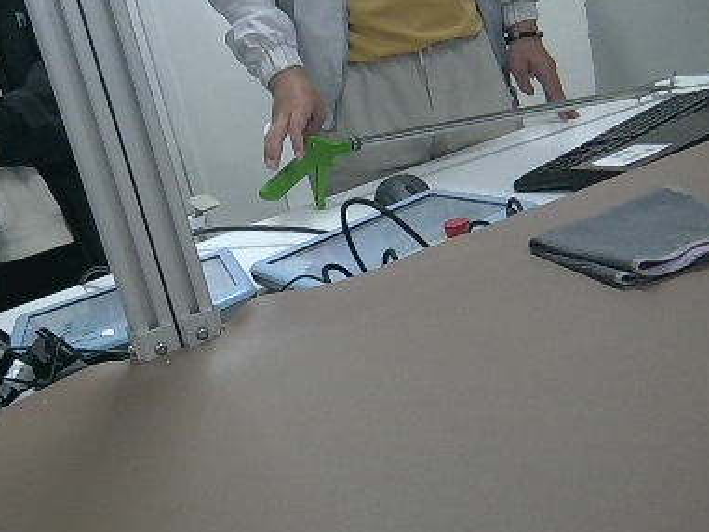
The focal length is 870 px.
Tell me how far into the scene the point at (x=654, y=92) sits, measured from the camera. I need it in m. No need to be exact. 1.62
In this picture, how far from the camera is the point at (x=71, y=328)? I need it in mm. 1007
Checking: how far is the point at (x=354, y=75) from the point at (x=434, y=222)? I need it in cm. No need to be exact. 51
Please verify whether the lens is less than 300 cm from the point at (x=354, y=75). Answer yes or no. Yes
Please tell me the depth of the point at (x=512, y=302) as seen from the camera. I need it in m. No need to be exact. 0.60
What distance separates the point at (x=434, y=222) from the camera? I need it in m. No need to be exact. 1.07
